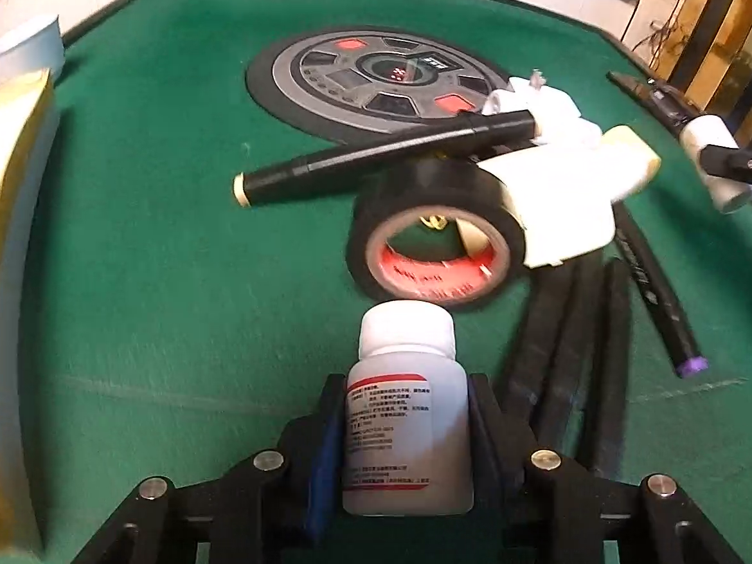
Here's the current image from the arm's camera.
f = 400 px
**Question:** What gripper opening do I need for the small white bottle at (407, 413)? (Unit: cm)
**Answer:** ~3.3 cm

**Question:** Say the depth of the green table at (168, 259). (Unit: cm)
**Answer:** ~14.4 cm

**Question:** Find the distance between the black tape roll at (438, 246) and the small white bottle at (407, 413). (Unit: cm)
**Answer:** ~9.6 cm

